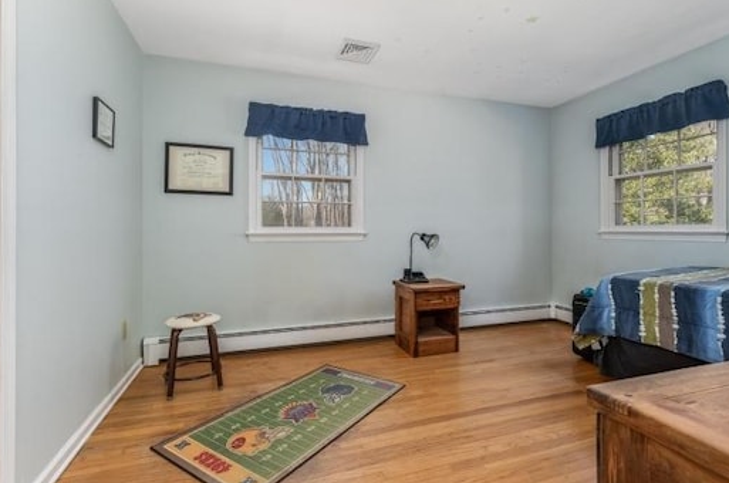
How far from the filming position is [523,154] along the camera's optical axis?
4.29 meters

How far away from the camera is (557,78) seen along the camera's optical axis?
3.54 m

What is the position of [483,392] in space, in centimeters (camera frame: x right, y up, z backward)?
(78, -98, -248)

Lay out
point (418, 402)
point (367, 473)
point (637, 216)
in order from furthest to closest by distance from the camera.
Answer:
point (637, 216)
point (418, 402)
point (367, 473)

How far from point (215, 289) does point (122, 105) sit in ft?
4.99

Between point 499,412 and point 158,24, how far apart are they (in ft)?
11.0

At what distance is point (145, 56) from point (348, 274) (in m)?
2.47

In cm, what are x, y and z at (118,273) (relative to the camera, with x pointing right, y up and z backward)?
(-158, -20, -258)

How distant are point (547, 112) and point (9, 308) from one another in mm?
4822

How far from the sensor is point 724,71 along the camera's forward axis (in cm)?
274

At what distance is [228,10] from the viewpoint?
2.55 metres

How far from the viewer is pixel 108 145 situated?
2329 mm

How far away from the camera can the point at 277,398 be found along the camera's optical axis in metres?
2.44

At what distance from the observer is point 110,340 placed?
241cm

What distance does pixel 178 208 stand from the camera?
326 centimetres

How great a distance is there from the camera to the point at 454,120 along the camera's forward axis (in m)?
4.03

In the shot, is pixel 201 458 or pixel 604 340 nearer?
pixel 201 458

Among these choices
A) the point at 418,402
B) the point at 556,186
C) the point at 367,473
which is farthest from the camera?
the point at 556,186

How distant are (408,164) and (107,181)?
8.28 feet

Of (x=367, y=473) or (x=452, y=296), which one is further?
(x=452, y=296)

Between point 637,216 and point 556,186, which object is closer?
point 637,216

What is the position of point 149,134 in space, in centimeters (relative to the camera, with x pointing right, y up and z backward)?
(-170, 86, -317)

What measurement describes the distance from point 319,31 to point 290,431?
8.54 feet
